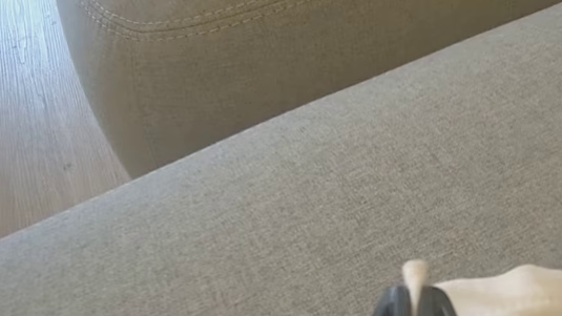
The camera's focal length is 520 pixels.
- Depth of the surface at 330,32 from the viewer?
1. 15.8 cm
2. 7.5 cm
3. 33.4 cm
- 3
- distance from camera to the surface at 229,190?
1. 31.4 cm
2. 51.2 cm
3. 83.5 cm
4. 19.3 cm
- 4
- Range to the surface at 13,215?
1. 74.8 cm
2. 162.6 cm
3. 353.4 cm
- 1
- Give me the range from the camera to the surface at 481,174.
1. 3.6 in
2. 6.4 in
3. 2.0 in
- 2
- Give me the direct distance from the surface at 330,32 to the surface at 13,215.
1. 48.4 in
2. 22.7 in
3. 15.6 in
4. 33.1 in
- 2
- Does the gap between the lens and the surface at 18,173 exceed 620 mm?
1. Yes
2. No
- 1
